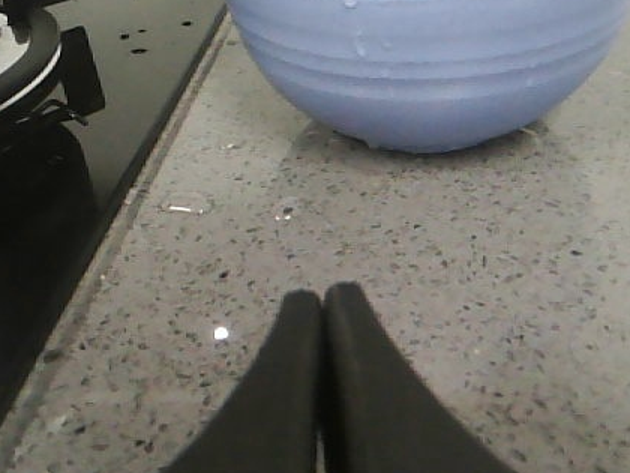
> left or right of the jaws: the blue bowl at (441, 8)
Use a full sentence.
To reach the blue bowl at (441, 8), the hand has to go right.
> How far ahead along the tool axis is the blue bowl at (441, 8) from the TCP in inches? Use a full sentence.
Along the gripper's pointing direction, the blue bowl at (441, 8) lies ahead of the fingertips by 3.6 in.
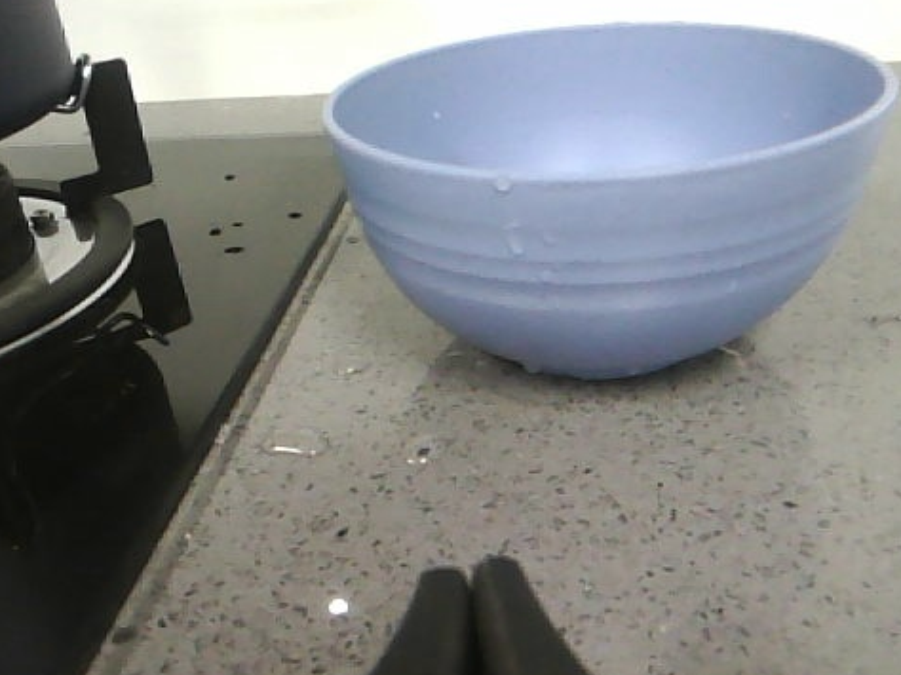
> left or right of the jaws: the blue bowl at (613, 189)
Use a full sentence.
To reach the blue bowl at (613, 189), the hand has to go right.
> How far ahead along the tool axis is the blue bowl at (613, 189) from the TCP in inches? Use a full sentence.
Along the gripper's pointing direction, the blue bowl at (613, 189) lies ahead of the fingertips by 3.6 in.
